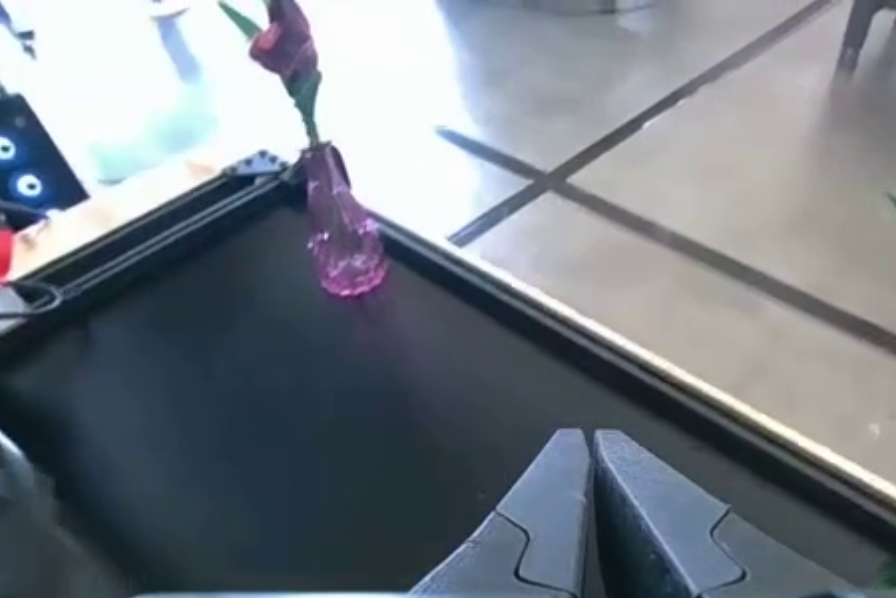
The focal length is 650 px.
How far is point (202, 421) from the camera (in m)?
0.517
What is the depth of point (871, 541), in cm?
42.5
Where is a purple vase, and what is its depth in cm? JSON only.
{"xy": [347, 248], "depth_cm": 58.5}
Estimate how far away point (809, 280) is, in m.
1.802
